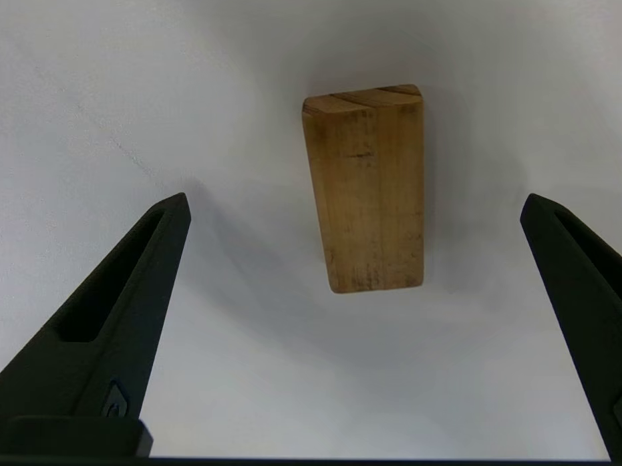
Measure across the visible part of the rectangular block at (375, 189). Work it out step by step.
Physical size ~ 2.9 cm
Edges: (314, 197), (424, 184)
Size in pixels = sqrt((424 - 314)**2 + (197 - 184)**2) = 111 px
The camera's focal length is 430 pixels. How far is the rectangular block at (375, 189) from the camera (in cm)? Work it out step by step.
Distance = focal length * physical size / size in pixels = 430 * 2.9 / 111 = 11.2 cm
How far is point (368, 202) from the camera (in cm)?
11.5
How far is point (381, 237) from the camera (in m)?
0.121
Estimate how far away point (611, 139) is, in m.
0.128
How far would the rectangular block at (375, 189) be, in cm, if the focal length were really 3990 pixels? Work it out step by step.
Distance = focal length * physical size / size in pixels = 3990 * 2.9 / 111 = 104.2 cm
